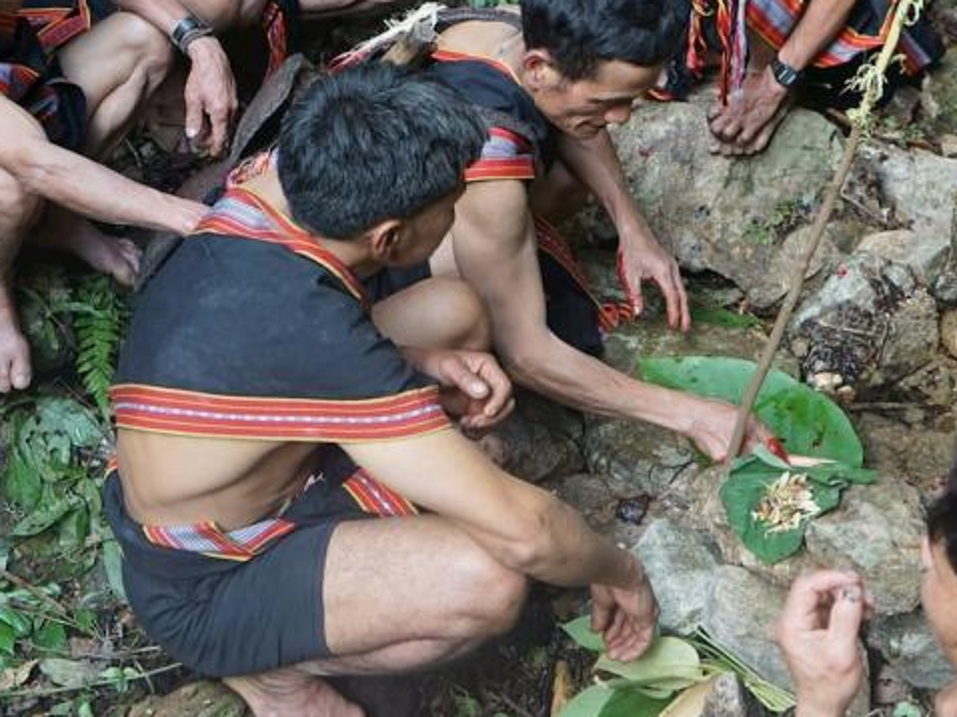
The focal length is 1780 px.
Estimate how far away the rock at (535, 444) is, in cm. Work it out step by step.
Endpoints: (486, 440), (583, 440)
True size ≈ 23.3 cm
Apparent size = 583 − 486 = 97 px
Distance = focal length × true size ÷ apparent size = 1780 × 23.3 ÷ 97 = 427.6 cm
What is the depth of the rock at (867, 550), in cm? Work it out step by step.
Endpoints: (878, 477), (878, 618)
True size ≈ 29.7 cm
Apparent size = 618 − 477 = 141 px
Distance = focal length × true size ÷ apparent size = 1780 × 29.7 ÷ 141 = 374.9 cm
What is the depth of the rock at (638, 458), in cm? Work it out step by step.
Endpoints: (584, 453), (707, 463)
True size ≈ 29.3 cm
Apparent size = √((707 − 584)² + (463 − 453)²) = 123 px
Distance = focal length × true size ÷ apparent size = 1780 × 29.3 ÷ 123 = 424.0 cm
